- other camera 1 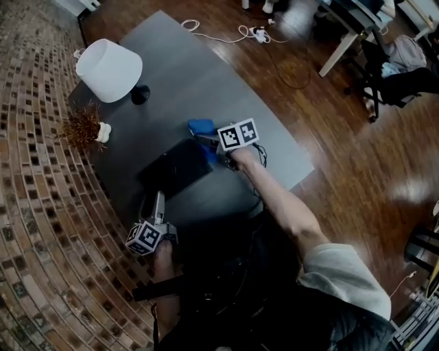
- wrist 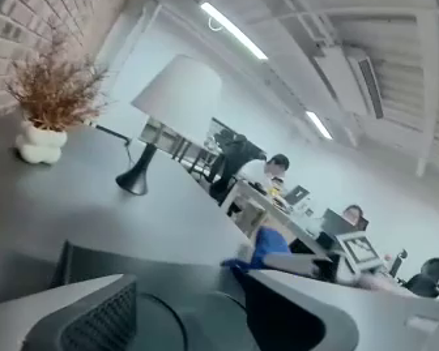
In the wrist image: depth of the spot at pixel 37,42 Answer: 50.7 centimeters from the camera.
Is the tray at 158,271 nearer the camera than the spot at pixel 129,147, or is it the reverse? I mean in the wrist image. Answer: The tray at 158,271 sits closer.
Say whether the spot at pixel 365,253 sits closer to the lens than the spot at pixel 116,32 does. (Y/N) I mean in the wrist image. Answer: Y
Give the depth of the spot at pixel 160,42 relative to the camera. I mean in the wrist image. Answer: Around 300.6 centimeters.
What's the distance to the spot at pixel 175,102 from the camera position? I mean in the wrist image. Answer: 40.4 centimeters.
